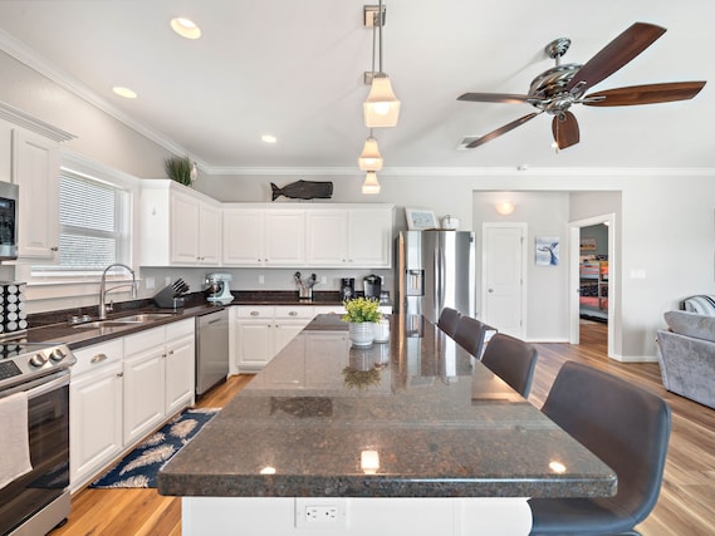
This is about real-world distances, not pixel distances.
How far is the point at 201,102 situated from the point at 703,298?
6.16 meters

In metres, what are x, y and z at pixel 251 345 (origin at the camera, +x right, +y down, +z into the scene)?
(-1.22, 0.91, 3.93)

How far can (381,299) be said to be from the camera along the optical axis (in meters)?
4.34

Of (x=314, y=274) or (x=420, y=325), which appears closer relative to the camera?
(x=420, y=325)

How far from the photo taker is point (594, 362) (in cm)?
454

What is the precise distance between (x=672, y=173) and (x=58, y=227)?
22.0 ft

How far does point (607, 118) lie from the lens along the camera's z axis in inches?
119

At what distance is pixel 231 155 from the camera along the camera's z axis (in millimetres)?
4123

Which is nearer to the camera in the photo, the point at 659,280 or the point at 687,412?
the point at 687,412

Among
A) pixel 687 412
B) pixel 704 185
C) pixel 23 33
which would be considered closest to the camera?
pixel 23 33

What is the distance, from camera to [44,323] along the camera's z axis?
2.27 meters

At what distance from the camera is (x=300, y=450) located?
0.68 metres

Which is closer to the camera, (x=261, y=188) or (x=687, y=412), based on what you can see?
(x=687, y=412)

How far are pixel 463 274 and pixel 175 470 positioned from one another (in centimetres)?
379

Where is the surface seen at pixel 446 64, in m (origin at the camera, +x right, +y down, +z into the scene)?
(0.60, -1.36, 2.21)

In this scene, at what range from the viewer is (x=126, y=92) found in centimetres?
264

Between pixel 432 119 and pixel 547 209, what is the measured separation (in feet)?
12.1

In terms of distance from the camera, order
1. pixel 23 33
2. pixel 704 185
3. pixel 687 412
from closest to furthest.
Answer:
pixel 23 33 → pixel 687 412 → pixel 704 185

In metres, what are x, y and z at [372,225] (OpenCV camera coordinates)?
(0.20, -0.54, 4.24)

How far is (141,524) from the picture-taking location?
1716 mm

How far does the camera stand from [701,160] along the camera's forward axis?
4.12m

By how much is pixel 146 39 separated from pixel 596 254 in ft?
34.5

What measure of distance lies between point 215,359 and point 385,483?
3.27 m
